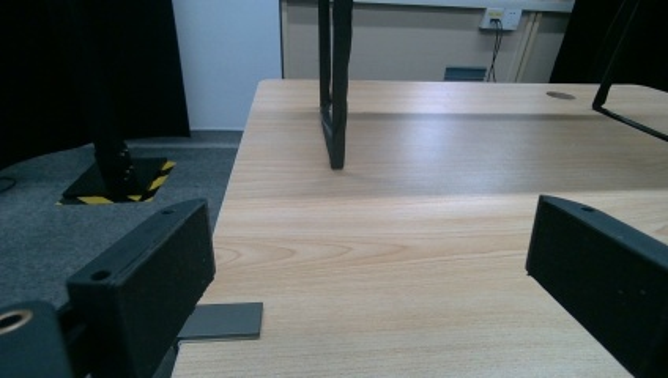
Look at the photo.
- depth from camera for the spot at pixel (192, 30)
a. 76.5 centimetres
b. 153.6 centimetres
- b
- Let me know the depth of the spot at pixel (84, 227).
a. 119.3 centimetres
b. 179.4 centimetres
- a
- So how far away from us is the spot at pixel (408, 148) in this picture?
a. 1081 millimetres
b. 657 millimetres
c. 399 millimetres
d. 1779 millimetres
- c
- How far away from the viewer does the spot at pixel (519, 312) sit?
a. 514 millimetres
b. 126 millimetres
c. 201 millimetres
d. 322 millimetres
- c
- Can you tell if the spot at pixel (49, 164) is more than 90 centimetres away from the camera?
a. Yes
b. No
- a
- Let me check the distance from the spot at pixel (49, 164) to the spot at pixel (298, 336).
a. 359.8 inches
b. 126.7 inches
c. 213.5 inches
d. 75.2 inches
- d
